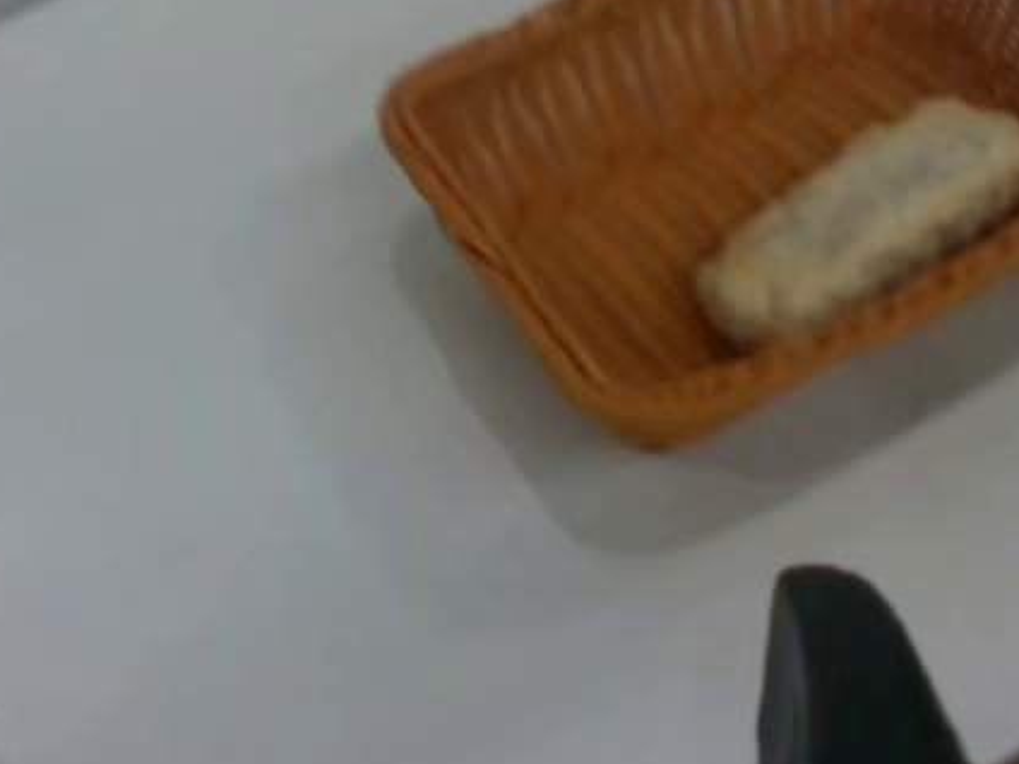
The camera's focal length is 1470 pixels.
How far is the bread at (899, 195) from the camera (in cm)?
59.5
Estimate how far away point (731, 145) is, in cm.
64.2
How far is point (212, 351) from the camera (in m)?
0.636
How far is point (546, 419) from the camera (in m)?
0.592
